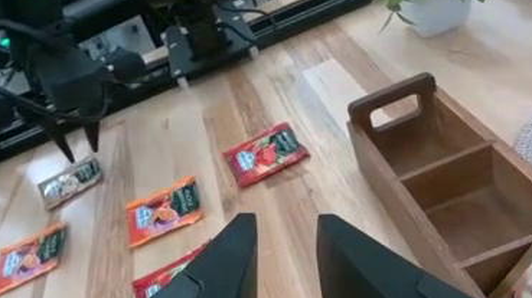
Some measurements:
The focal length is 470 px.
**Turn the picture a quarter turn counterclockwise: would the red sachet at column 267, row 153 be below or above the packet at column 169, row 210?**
above

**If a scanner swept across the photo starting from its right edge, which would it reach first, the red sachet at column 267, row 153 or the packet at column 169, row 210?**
the red sachet

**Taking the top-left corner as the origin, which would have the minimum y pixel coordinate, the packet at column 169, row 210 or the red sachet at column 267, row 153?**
the red sachet

